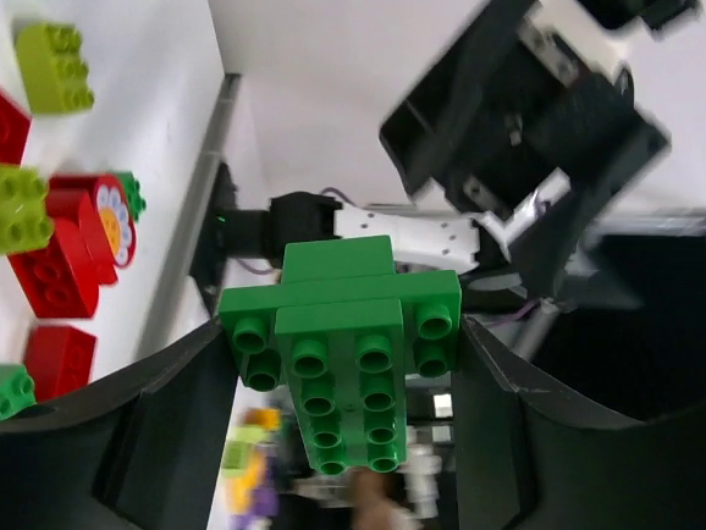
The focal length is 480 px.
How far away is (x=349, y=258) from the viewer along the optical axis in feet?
0.454

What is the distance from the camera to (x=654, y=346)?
3117 mm

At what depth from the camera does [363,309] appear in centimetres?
12.1

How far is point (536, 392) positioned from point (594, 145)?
0.226m

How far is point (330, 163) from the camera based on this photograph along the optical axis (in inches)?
34.52

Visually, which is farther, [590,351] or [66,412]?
[590,351]

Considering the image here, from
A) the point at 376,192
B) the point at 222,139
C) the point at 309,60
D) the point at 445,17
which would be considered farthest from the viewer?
the point at 376,192

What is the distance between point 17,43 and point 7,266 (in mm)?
119

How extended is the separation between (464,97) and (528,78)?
0.218 feet

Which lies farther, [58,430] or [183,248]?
[183,248]

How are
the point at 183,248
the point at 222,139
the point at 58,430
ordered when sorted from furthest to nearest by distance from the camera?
the point at 222,139 → the point at 183,248 → the point at 58,430

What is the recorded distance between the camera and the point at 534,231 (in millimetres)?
265

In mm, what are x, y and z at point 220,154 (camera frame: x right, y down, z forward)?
(-167, -139, 605)

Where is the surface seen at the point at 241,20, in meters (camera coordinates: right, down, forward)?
(-0.157, -0.344, 0.675)

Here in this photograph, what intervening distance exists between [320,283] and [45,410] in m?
0.071

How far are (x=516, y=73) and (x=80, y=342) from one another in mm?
292

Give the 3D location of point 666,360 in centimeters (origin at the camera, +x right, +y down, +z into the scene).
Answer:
(198.4, 60.7, 299.5)

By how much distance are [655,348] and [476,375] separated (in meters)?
3.625

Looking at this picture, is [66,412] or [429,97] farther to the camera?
[429,97]

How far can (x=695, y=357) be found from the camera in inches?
108.67

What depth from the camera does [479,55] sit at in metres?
0.232

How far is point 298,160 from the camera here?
872 mm

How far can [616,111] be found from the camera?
25.8 cm
